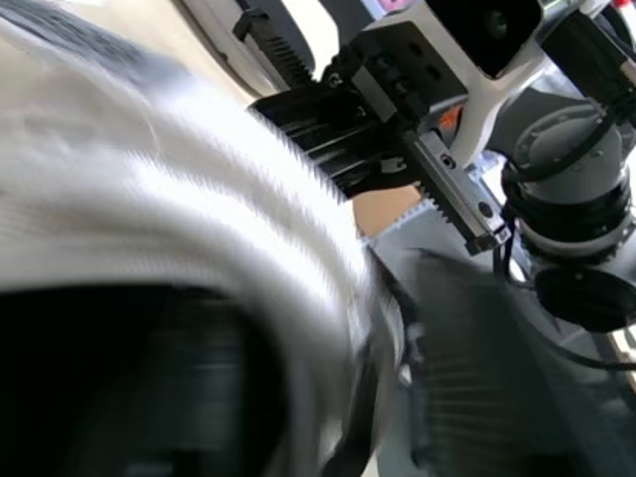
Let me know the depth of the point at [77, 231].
roughly 2.9 inches
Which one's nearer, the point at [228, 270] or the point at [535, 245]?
the point at [228, 270]
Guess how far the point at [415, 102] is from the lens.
roughly 7.3 inches
